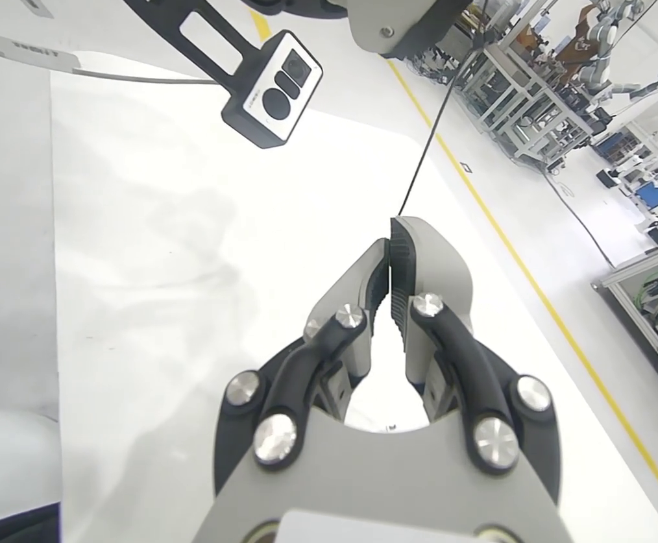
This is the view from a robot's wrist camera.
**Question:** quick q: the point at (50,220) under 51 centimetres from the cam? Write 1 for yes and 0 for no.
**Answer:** 1

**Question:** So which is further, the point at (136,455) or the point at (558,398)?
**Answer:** the point at (558,398)

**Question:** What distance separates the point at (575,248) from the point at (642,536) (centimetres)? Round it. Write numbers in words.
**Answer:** three hundred thirty centimetres

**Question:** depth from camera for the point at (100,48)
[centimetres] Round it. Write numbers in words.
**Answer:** one hundred twenty-seven centimetres

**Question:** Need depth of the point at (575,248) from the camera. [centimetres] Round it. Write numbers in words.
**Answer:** two hundred sixty-seven centimetres

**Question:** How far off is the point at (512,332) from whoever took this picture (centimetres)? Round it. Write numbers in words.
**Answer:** forty-four centimetres

